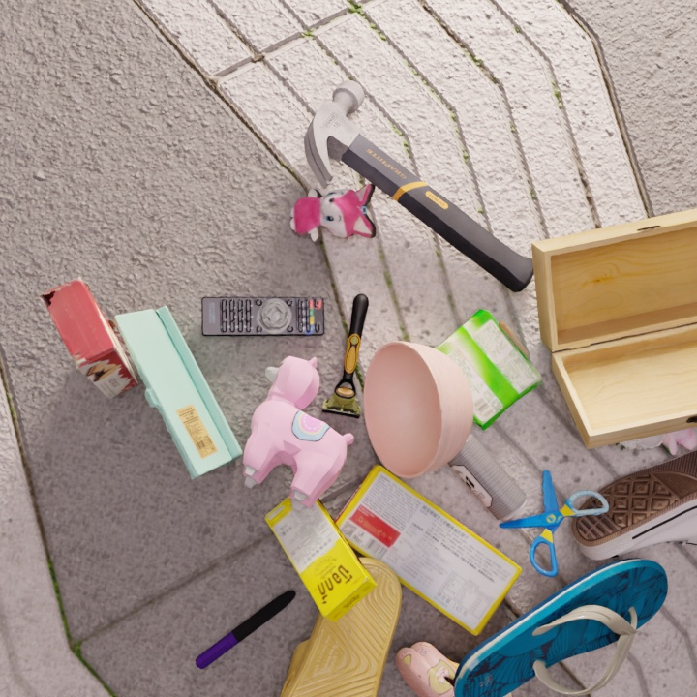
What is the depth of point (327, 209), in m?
1.000
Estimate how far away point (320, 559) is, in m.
0.939
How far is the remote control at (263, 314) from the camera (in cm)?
102.2
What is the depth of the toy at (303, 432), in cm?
97.4
